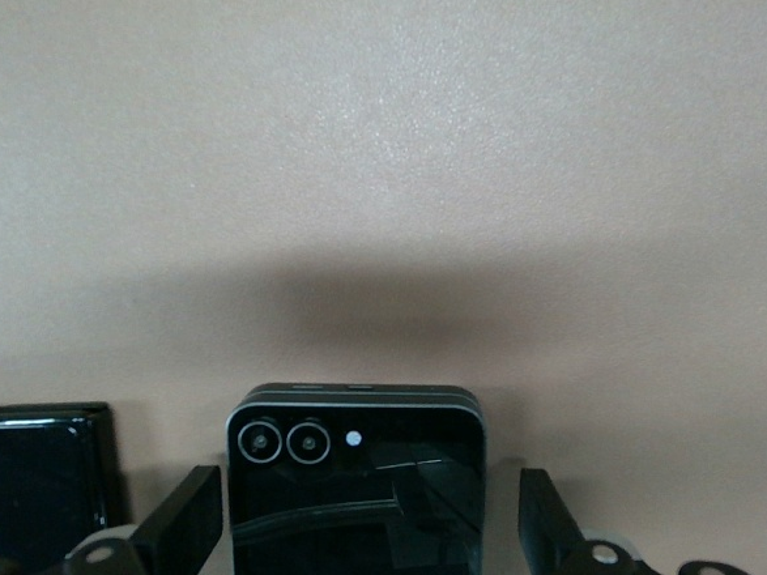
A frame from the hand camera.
distance from fingertips to the phone at (357, 478)? Roughly is fine. Reply in plain English. Answer: Looks like 1 in.
